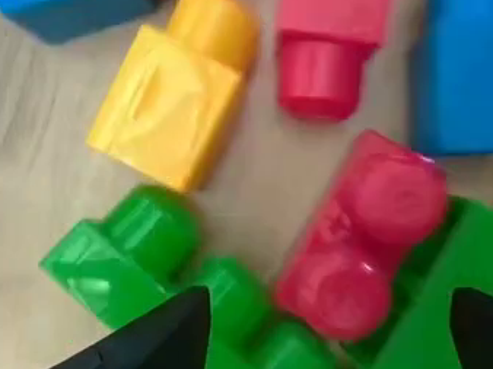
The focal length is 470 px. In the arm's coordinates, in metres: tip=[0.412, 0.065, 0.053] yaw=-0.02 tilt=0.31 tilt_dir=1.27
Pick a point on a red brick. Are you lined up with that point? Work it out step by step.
Red brick: at (356, 251)
Where the gripper would land: (316, 298)
Gap right in the picture ≈ 0.011 m
Gap up in the picture ≈ 0.013 m
Picture right, in the arm's axes = (cos(yaw), sin(yaw)) = (cos(-0.02), sin(-0.02)) = (1.000, -0.020)
Picture up, in the arm's axes = (-sin(yaw), cos(yaw)) = (0.020, 1.000)
Move = gap right × picture right + gap up × picture up = 0.011 × (1.000, -0.020) + 0.013 × (0.020, 1.000) = (0.011, 0.013) m
New position = tip + move = (0.412, 0.065) + (0.011, 0.013) = (0.423, 0.078) m
Distance to move = √(0.011² + 0.013²) = 0.017 m
Lined up (within 0.02 m)? 0.017 < 0.02, so yes
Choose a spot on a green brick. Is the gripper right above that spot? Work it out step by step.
Green brick: at (253, 337)
Where the gripper would land: (316, 298)
Gap right in the picture ≈ -0.018 m
Gap up in the picture ≈ -0.015 m
Picture right, in the arm's axes = (cos(yaw), sin(yaw)) = (cos(-0.02), sin(-0.02)) = (1.000, -0.020)
Picture up, in the arm's axes = (-sin(yaw), cos(yaw)) = (0.020, 1.000)
Move = gap right × picture right + gap up × picture up = -0.018 × (1.000, -0.020) + (-0.015) × (0.020, 1.000) = (-0.018, -0.015) m
New position = tip + move = (0.412, 0.065) + (-0.018, -0.015) = (0.394, 0.050) m
Distance to move = √((-0.018)² + (-0.015)²) = 0.023 m
Lined up (within 0.02 m)? 0.023 ≥ 0.02, so no
